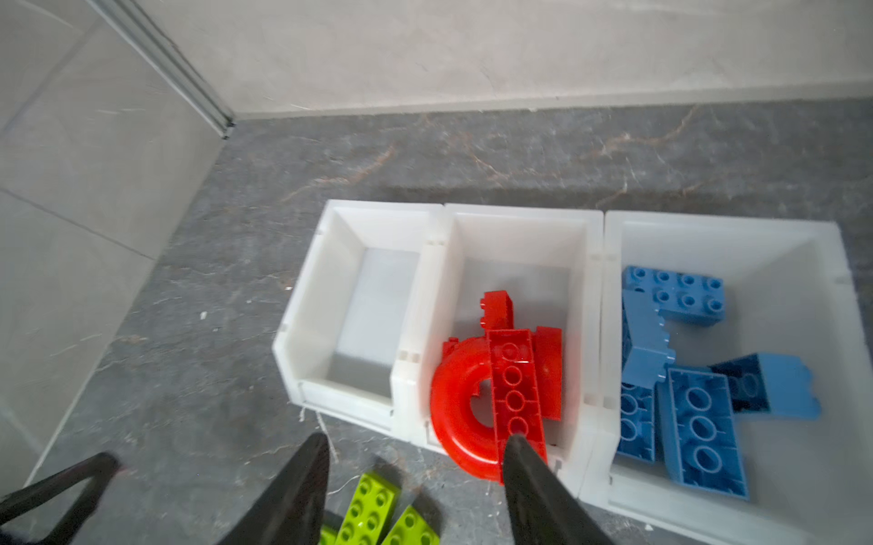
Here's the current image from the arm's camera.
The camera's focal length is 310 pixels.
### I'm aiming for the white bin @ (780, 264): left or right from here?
Right, as far as I can tell.

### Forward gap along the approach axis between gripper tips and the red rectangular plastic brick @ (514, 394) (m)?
Roughly 0.096 m ahead of the tips.

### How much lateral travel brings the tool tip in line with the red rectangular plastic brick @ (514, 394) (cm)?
Should be 7.1 cm right.

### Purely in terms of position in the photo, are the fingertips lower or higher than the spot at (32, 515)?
In the photo, the fingertips appear higher than the spot at (32, 515).

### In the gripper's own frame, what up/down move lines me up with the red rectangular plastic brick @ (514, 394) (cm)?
Shift 8.3 cm down.

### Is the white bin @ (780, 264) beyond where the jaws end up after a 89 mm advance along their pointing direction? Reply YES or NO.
YES

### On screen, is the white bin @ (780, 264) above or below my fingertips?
In the photo, the white bin @ (780, 264) is above the fingertips.

